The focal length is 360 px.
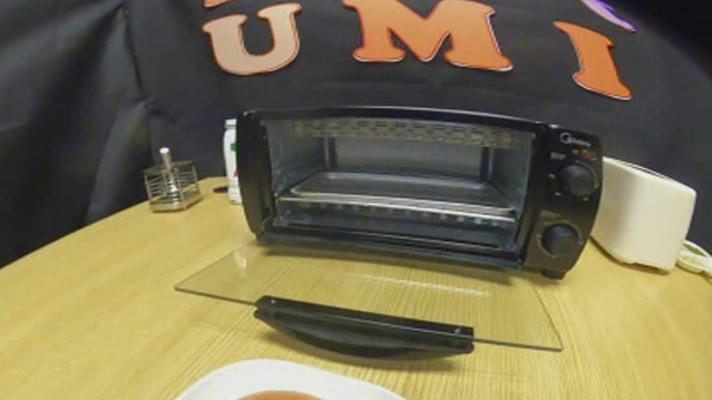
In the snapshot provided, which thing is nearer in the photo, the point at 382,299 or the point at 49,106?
the point at 382,299

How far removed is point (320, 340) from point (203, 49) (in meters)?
0.953

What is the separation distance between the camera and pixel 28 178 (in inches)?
25.97

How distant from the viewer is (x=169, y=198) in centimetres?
62.6

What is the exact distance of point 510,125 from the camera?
0.304 m

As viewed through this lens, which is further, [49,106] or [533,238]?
[49,106]

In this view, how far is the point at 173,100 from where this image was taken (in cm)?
96.3

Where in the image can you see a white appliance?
(643, 213)

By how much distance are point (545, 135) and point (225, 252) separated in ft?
1.266

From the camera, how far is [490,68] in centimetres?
72.8

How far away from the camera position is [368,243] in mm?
384

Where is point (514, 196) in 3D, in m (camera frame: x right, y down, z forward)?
(0.166, -0.014, 0.360)

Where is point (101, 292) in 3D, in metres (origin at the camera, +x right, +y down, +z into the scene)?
(-0.277, 0.103, 0.318)

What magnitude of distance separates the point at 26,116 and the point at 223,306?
86.0cm

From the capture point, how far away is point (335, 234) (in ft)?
1.296

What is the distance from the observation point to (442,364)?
228mm

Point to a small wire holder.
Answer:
[173,184]

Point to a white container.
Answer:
(230, 162)

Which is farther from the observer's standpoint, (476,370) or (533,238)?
(533,238)

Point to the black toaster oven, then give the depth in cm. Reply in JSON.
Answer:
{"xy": [417, 189], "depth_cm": 44.5}

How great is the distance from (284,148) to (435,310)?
0.258 m
